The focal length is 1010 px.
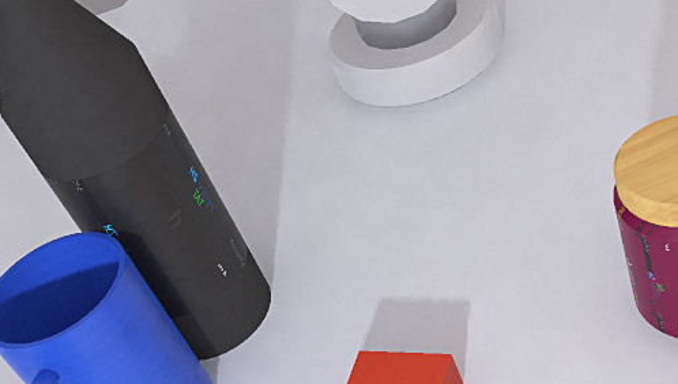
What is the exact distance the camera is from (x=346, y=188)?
27.56 inches

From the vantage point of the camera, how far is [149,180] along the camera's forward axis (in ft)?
1.780

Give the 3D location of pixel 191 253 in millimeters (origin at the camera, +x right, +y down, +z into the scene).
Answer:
(-82, 35, 576)

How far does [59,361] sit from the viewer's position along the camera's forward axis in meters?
0.511

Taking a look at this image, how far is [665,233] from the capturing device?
46.2 cm

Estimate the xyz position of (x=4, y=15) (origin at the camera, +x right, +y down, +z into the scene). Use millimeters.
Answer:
(-157, -83, 495)

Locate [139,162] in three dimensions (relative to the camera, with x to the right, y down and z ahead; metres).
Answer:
(-0.102, -0.015, 0.535)

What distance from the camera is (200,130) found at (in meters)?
0.816

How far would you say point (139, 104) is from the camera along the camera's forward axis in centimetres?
52.8

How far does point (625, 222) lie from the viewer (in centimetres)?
47.9

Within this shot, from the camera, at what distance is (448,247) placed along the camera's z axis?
62.4 cm

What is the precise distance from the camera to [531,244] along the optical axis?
60.1cm
